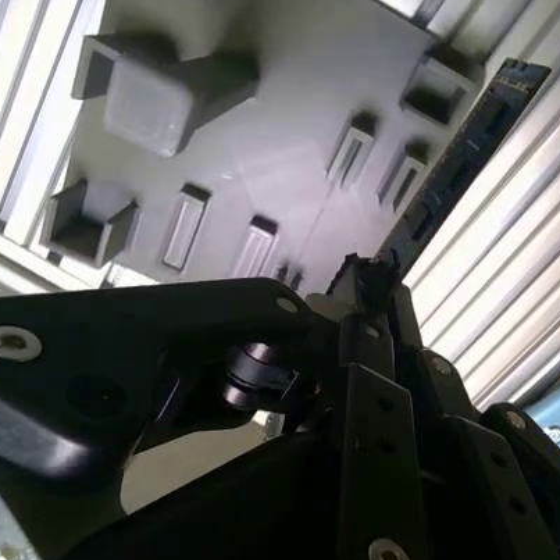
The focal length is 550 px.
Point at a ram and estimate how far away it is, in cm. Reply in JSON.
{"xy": [468, 143], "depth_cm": 14.4}
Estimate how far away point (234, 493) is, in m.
0.07
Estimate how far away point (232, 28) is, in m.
0.30
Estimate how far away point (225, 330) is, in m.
0.10
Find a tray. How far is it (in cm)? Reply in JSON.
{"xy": [261, 102], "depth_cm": 32.1}
